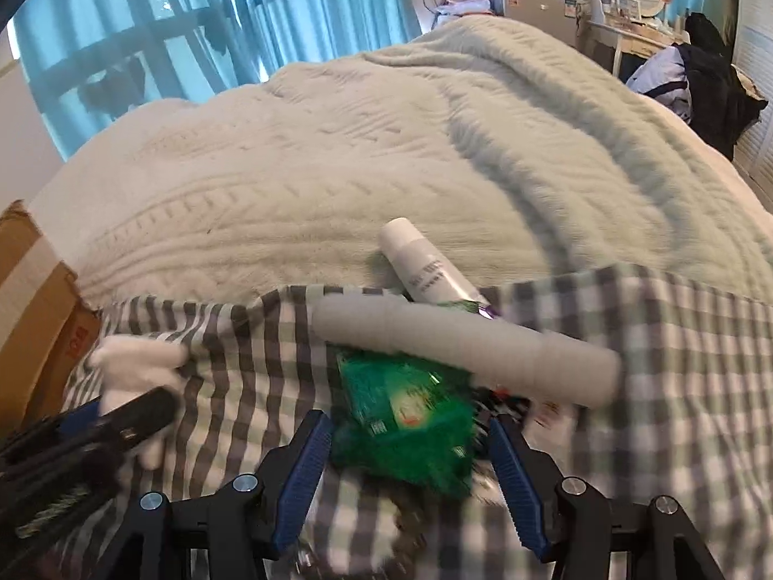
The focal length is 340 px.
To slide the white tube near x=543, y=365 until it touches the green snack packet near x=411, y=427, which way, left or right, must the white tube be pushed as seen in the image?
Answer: left
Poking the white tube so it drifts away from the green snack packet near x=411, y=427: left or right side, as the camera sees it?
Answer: left
